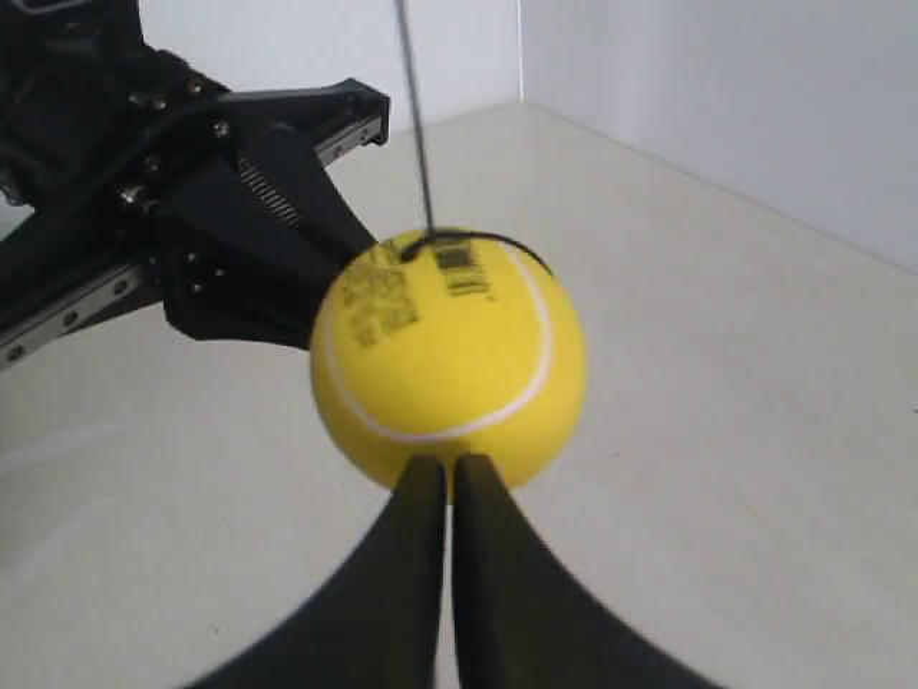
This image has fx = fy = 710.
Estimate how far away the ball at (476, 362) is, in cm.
13.2
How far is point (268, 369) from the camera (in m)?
0.536
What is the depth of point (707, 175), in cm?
73.8
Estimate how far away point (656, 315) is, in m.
0.552
